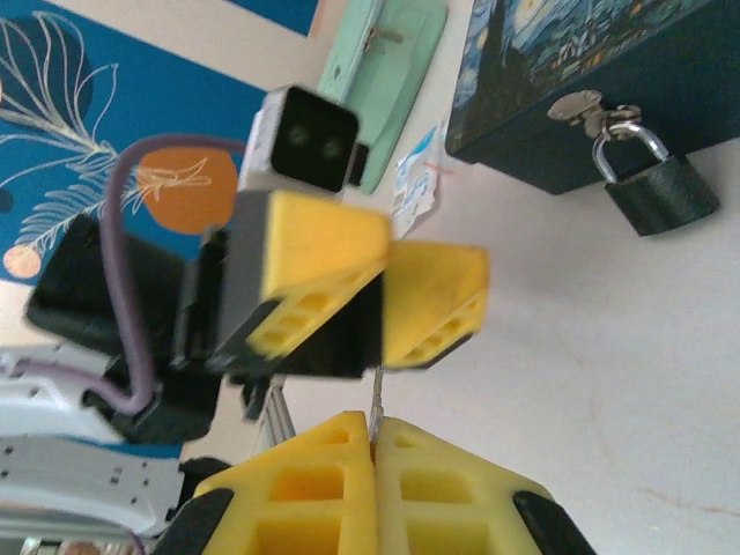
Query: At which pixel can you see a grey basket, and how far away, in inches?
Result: This image doesn't seem to have a grey basket in it.
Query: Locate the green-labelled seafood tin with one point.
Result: I can't spot any green-labelled seafood tin.
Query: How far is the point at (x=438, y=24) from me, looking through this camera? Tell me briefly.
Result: Around 20.8 inches.
